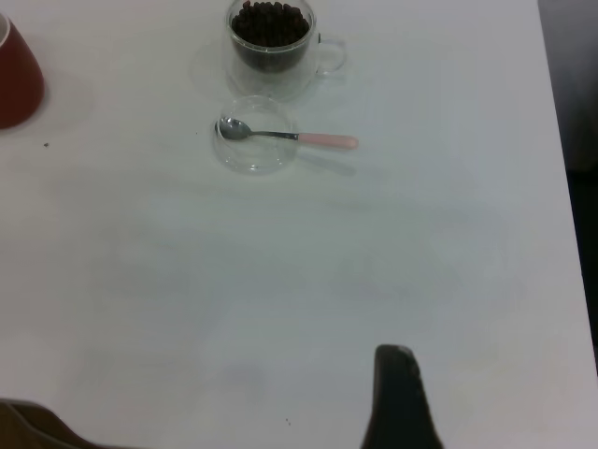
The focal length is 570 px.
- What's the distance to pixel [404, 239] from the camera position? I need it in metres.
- About 0.538 metres
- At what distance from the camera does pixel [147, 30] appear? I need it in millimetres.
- About 656 millimetres
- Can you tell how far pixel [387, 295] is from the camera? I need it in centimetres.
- About 50.9 centimetres
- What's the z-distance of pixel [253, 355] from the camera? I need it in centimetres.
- About 47.8 centimetres
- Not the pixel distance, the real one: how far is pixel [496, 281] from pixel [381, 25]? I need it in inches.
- About 13.2 inches
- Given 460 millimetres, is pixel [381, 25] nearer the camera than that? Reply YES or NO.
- NO
